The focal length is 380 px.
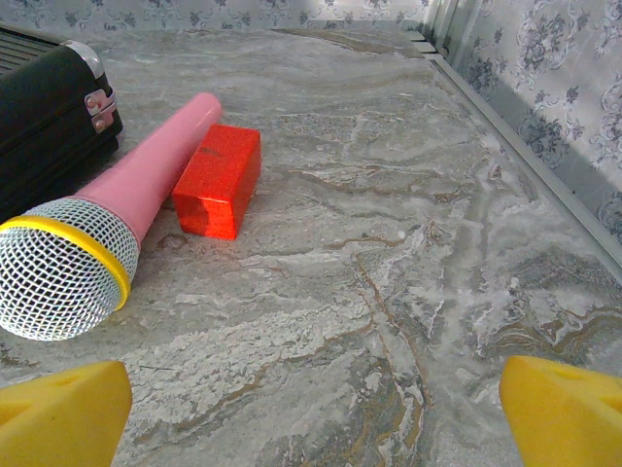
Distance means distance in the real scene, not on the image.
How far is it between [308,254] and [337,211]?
36mm

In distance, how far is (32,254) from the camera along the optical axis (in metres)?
0.13

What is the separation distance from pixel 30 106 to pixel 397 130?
221mm

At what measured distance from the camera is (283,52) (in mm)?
350

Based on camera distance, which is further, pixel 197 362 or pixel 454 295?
pixel 454 295

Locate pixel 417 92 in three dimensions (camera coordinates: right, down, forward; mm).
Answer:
(89, -120, 321)

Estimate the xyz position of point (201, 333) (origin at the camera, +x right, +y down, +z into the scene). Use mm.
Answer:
(-49, 44, 167)

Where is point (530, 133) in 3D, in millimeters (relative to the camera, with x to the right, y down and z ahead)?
(211, -97, 364)

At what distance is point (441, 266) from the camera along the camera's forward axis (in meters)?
0.20

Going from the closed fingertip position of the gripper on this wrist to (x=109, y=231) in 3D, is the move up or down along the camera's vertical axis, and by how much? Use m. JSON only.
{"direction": "up", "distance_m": 0.037}

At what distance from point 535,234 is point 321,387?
6.25 inches

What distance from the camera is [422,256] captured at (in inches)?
8.09

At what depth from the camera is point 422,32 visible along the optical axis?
1.483 ft

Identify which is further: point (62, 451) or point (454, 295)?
point (454, 295)

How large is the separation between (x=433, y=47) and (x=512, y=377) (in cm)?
45.2

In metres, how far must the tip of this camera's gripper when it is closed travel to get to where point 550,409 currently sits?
0.05

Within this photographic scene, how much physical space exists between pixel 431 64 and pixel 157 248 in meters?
0.30

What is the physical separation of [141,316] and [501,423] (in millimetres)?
159

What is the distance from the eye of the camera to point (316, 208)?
0.22 m

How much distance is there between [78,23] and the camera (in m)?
0.37

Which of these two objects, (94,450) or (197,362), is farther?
(197,362)

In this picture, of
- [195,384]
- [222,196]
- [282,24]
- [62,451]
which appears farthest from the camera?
[282,24]

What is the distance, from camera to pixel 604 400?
0.07 m

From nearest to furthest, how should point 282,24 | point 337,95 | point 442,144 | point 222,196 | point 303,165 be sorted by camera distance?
point 222,196
point 303,165
point 442,144
point 337,95
point 282,24

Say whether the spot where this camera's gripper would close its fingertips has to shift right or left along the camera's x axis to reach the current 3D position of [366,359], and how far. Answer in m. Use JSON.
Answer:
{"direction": "right", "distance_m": 0.023}

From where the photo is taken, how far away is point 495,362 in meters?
0.17

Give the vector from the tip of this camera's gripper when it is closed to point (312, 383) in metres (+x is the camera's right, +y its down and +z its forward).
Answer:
(-0.001, 0.026, 0.063)
